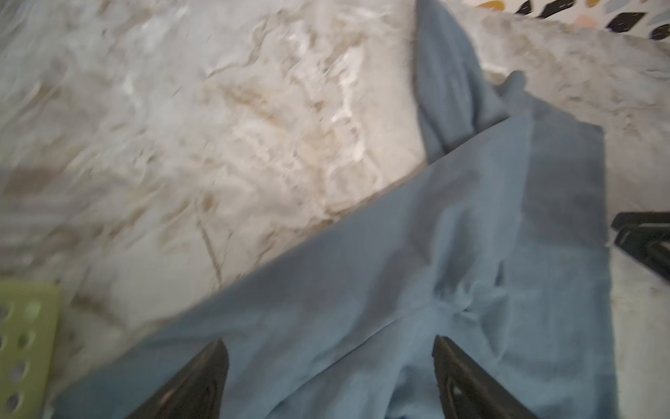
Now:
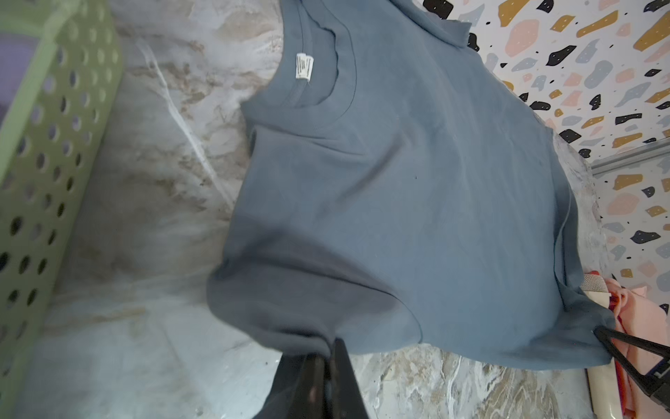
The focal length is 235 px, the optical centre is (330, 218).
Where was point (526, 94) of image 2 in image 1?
[527, 3]
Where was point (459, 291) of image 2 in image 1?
hidden
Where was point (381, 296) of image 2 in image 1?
out of view
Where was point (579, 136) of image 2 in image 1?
[642, 14]
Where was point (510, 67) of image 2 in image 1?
out of view
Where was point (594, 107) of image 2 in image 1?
out of view
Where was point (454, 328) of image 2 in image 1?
out of view
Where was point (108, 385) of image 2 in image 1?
out of view
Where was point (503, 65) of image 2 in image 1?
out of view
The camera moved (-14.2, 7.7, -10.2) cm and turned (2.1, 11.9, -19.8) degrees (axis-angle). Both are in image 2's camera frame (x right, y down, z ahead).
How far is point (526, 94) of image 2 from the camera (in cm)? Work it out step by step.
In image 1: (527, 3)
Lens distortion: small, but non-square pixels can throw off triangulation
Depth by eye: about 54.1 cm
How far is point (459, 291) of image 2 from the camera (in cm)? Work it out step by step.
In image 1: hidden, so can't triangulate
Depth by eye: about 29.2 cm
